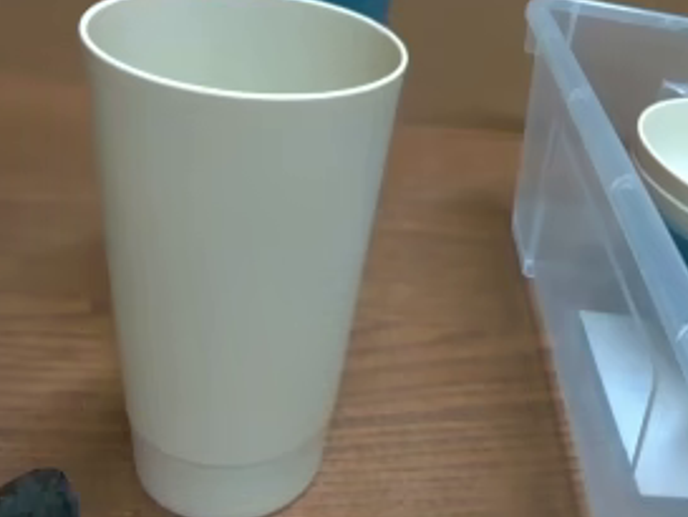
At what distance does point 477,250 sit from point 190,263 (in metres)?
0.266

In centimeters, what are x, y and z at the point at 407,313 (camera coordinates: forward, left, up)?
(41.3, -3.3, -2.8)

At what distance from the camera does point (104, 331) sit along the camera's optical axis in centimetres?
38.3

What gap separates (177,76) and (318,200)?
0.075m

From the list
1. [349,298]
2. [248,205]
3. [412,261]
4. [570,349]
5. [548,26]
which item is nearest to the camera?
[248,205]

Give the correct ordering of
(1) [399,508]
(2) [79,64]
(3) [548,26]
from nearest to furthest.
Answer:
1. (1) [399,508]
2. (3) [548,26]
3. (2) [79,64]

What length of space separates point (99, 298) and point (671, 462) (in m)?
0.275

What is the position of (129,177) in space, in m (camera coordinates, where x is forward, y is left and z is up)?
(0.225, 0.054, 0.021)

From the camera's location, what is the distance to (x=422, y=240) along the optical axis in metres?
0.472

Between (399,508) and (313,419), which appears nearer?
(313,419)

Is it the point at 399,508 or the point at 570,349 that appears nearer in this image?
the point at 399,508

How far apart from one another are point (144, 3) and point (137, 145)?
0.062m

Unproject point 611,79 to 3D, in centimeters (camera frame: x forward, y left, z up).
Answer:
(45.7, -15.6, 10.5)

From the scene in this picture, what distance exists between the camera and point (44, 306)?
39.5 centimetres

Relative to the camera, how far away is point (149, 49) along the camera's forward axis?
260 mm

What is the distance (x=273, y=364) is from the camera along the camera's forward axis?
0.258 metres

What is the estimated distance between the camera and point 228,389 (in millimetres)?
261

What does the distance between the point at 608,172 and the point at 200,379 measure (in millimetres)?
147

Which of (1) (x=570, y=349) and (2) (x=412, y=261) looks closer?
(1) (x=570, y=349)

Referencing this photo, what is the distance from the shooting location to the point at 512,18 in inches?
22.47

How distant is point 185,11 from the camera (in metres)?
0.266

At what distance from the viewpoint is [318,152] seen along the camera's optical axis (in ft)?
0.705
